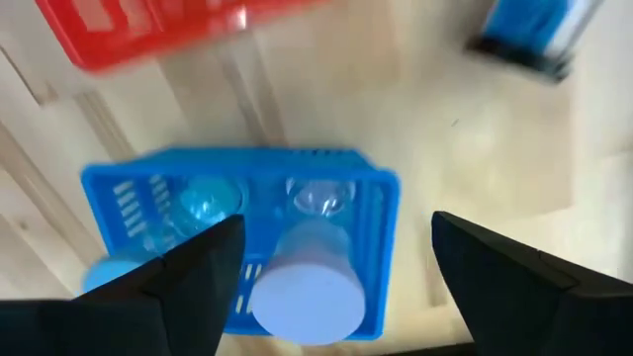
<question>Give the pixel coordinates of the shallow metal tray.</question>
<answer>not in view</answer>
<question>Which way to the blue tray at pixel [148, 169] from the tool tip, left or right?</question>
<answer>left</answer>
